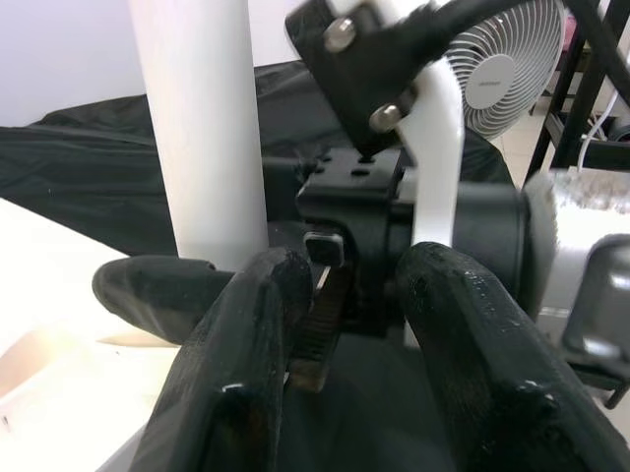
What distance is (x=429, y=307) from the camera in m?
0.079

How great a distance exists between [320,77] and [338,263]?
52mm

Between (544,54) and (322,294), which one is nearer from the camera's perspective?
(322,294)

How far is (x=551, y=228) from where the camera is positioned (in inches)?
3.89

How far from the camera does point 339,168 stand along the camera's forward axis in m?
0.125

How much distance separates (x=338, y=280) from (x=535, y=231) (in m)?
0.055

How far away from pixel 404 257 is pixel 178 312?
2.47 inches

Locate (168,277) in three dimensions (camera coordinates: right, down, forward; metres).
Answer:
(-0.043, 0.012, 0.113)

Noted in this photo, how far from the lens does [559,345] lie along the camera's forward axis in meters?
0.105

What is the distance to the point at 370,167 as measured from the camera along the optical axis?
121 millimetres

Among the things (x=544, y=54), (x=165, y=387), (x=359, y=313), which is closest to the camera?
(x=165, y=387)

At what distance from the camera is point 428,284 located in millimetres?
81

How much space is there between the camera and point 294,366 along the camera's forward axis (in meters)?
0.098

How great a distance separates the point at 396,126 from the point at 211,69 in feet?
0.196

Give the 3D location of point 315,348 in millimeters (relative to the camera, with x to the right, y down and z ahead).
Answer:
(-2, 29, 101)

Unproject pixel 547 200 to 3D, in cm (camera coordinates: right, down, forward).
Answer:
(5.8, -0.9, 10.3)

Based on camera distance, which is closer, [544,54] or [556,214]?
[556,214]

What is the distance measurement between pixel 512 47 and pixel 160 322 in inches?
23.39

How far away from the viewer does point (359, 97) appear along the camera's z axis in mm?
94

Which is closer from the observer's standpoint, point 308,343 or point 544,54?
point 308,343

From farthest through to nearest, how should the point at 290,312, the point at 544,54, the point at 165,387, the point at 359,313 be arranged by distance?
the point at 544,54, the point at 359,313, the point at 290,312, the point at 165,387

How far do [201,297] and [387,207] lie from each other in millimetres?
56

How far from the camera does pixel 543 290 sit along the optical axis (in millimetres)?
101
